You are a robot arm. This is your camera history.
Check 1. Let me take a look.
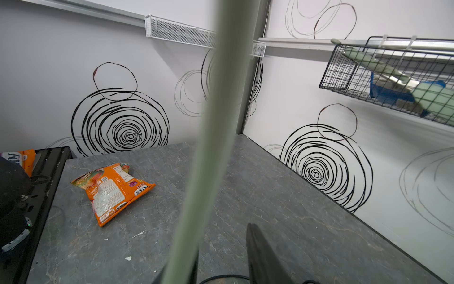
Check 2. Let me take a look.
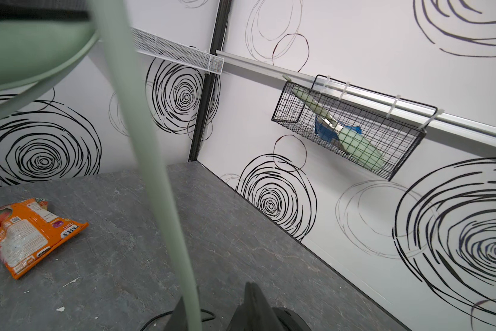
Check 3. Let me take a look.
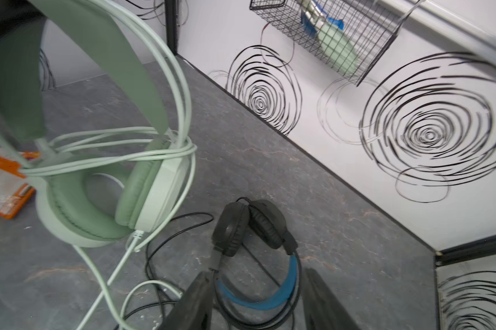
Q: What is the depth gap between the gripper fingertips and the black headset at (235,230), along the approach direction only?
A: ~0.203 m
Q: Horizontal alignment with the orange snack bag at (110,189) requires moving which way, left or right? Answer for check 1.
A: Left
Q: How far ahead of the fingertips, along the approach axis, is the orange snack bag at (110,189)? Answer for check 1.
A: ~0.222 m
